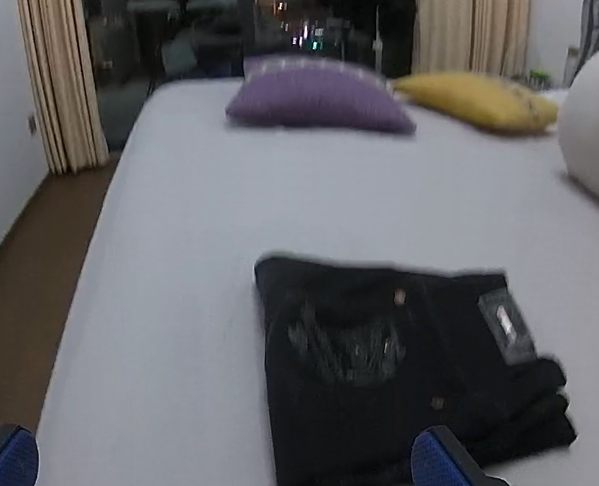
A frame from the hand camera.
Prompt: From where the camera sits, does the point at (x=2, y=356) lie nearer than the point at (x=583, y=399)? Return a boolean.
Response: false

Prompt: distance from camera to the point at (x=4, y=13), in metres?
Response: 1.7 m

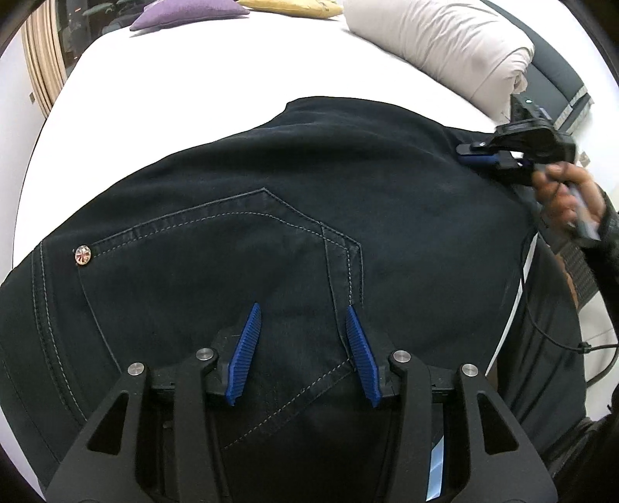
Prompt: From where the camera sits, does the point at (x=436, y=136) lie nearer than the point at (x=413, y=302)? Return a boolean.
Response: false

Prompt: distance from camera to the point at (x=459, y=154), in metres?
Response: 0.2 m

